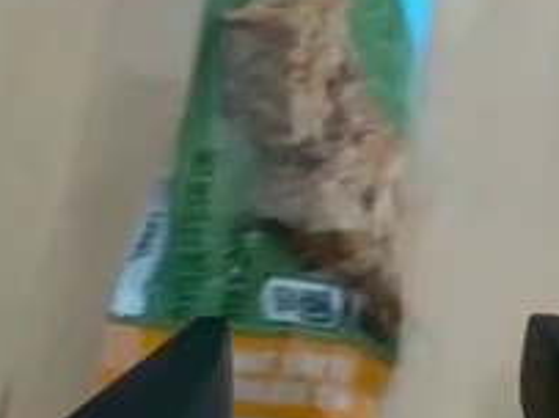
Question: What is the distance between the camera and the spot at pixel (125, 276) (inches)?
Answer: That's 4.9 in.

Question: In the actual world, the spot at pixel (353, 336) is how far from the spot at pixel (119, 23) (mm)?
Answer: 68 mm

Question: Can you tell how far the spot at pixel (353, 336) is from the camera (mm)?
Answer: It's about 116 mm away.

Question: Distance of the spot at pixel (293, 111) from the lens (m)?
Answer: 0.125 m, roughly.

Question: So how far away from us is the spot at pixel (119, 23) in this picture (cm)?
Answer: That's 14.9 cm.

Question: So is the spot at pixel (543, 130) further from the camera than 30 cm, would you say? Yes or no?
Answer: No

